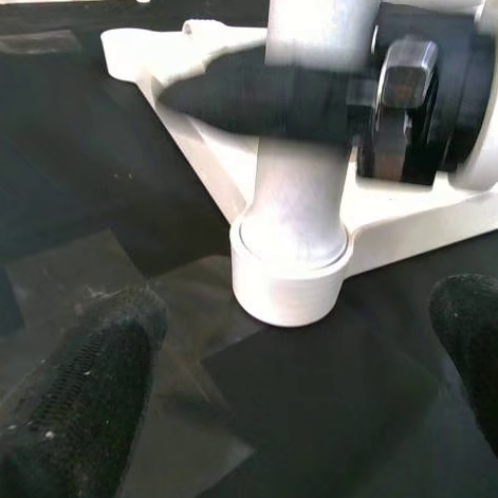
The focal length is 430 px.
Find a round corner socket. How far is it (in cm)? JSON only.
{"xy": [282, 296], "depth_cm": 21.1}
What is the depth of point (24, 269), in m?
0.239
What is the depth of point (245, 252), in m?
0.207
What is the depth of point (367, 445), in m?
0.190
